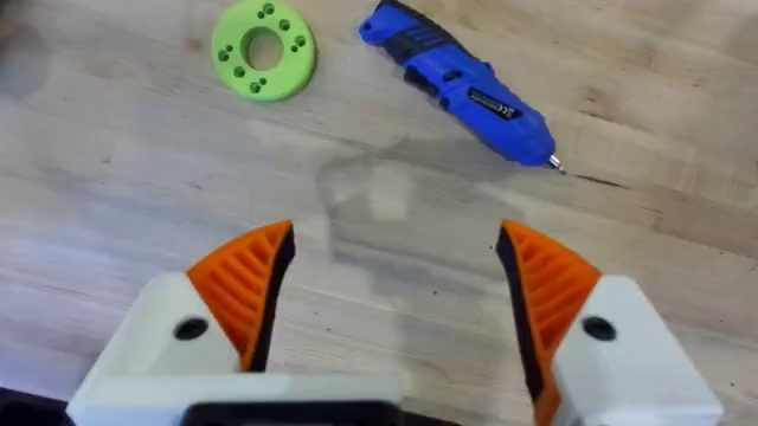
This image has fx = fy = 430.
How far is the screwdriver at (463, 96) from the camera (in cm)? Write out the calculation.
True span ≈ 5.7 cm
Opposite edges: (449, 114), (489, 64)
Span in the image = sqrt((489 - 449)^2 + (114 - 64)^2) = 64 px
Depth = focal length * true span / span in the image = 430 * 5.7 / 64 = 38.3 cm
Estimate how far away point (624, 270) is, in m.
0.455
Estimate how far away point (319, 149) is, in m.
0.421
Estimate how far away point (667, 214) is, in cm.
45.2
